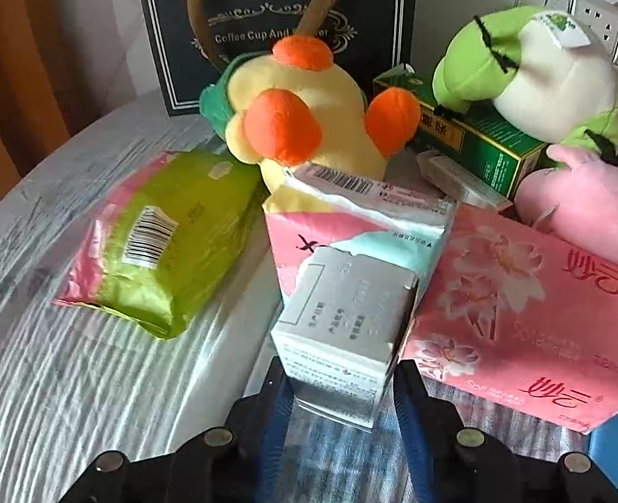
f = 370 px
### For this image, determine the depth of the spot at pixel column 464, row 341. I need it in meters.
0.139 meters

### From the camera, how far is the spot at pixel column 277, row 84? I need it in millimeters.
222 millimeters

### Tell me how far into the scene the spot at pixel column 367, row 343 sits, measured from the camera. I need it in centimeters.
7.7 centimeters

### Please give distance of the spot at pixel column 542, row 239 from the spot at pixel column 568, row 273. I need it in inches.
0.9 inches

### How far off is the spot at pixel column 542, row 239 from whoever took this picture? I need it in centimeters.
16.2 centimeters

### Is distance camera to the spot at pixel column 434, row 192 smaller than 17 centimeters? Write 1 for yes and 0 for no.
0

